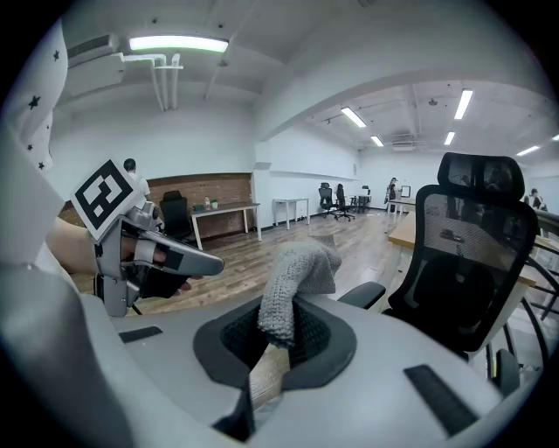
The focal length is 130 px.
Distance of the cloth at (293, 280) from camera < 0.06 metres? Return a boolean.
False

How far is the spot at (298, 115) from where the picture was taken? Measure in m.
1.59 metres.

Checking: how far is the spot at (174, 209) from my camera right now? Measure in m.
1.98 metres.

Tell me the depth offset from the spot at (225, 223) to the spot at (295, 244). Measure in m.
-2.68 metres.

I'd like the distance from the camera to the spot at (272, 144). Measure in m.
2.97 metres.

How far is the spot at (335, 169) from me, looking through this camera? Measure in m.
4.54 metres.

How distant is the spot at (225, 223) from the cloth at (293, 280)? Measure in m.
2.97 metres.

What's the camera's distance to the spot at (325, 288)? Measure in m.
0.12 metres.

